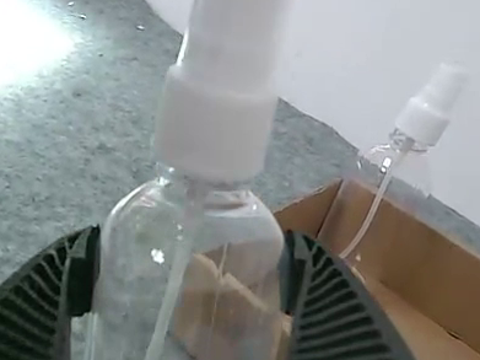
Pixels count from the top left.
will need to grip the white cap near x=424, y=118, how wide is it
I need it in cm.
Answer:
1.8
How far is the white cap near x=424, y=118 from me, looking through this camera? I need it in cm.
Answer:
27.5
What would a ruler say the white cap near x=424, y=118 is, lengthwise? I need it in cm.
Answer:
4.1
